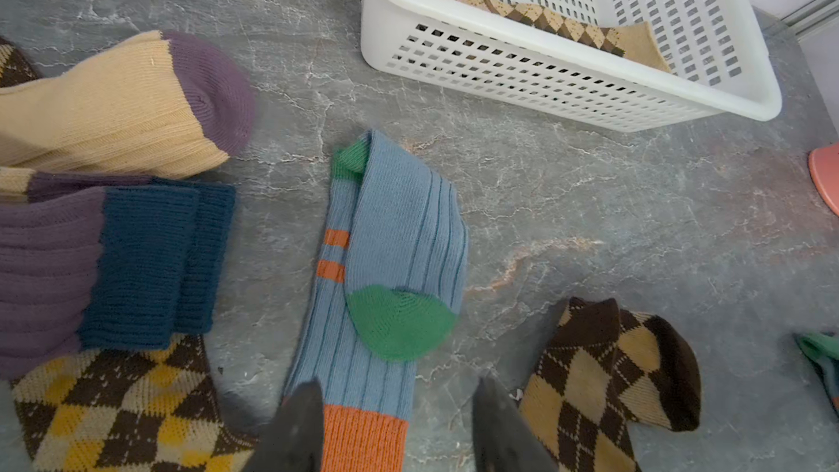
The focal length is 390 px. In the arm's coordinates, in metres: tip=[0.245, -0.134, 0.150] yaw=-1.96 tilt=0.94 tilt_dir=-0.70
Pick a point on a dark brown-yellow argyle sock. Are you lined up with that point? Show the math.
Dark brown-yellow argyle sock: pixel (137, 453)
Where the gripper would land, going straight down: (293, 381)
Error right in the image ≈ -0.066 m
Error up in the image ≈ -0.025 m
Image right, in the arm's axes = (cos(yaw), sin(yaw)) = (cos(-1.96), sin(-1.96)) = (-0.379, -0.925)
Image up, in the arm's axes = (-sin(yaw), cos(yaw)) = (0.925, -0.379)
Move = error right × image right + error up × image up = -0.066 × (-0.379, -0.925) + (-0.025) × (0.925, -0.379) = (0.002, 0.071) m
Goal = tip + move = (0.245, -0.134) + (0.002, 0.071) = (0.247, -0.063) m
Length of the move = √(0.002² + 0.071²) = 0.071 m
Lined up (within 0.02 m)? 0.071 ≥ 0.02, so no
